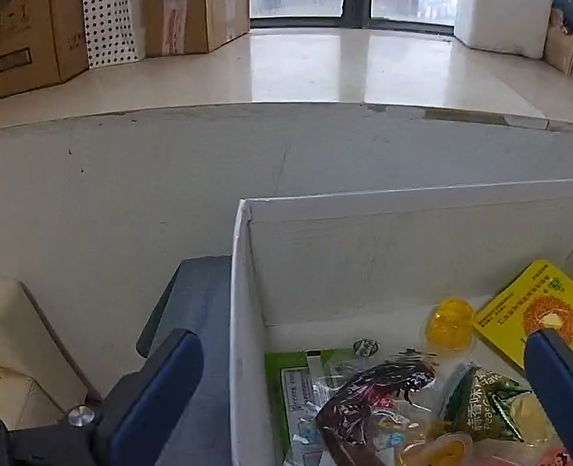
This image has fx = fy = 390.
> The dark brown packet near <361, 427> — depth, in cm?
It's about 19.1 centimetres away.
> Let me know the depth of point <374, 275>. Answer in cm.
27.8 centimetres, roughly.
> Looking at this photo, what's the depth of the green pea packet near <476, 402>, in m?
Estimated at 0.199 metres.
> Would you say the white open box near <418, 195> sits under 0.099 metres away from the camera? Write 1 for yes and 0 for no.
0
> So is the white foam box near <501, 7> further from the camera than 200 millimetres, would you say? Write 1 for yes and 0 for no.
1
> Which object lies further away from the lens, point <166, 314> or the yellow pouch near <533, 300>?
I think point <166, 314>.
